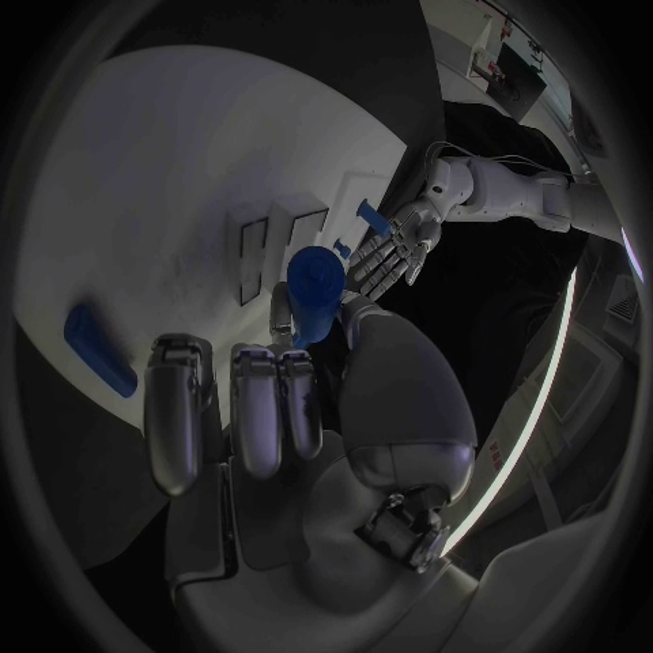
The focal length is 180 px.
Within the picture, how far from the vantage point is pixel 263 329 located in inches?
8.86

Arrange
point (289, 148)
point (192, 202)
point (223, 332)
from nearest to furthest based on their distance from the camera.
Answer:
point (192, 202) < point (289, 148) < point (223, 332)

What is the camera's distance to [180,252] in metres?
0.071

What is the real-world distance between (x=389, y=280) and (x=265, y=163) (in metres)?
0.268

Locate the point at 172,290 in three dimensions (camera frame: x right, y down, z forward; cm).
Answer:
(-8.1, -1.5, 7.9)

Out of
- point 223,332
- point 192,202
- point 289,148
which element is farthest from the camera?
point 223,332

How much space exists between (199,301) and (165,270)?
0.035m

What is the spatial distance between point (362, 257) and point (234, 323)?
0.828 feet

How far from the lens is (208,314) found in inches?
4.69

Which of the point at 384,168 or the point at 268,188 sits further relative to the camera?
the point at 384,168

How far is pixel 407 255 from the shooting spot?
310 mm

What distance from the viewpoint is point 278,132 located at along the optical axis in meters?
0.073

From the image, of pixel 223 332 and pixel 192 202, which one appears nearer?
pixel 192 202

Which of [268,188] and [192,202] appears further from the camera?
[268,188]

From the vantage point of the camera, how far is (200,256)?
8.4 cm

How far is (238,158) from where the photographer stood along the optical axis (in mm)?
67

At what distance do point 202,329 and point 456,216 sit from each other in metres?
0.463

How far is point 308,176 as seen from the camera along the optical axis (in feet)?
0.367

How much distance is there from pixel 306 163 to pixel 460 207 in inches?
14.75

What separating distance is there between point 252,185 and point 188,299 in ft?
0.215

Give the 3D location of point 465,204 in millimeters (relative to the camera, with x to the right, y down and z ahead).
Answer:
(308, -208, 287)

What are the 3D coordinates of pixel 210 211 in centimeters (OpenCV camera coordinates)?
(-5.5, -4.5, 7.3)

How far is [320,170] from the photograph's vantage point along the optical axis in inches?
4.62
